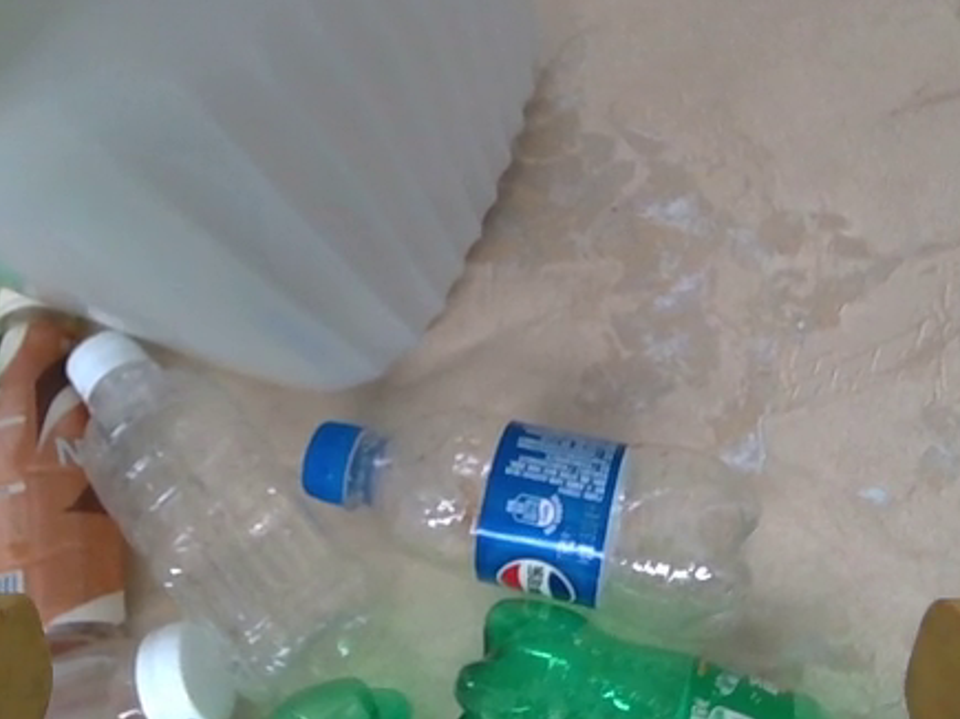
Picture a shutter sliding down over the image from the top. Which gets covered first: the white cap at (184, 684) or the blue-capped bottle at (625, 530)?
the blue-capped bottle
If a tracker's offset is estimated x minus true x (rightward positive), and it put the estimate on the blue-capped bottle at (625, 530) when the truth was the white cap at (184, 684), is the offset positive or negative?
positive
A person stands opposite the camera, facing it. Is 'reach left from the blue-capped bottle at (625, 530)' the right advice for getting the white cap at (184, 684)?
no
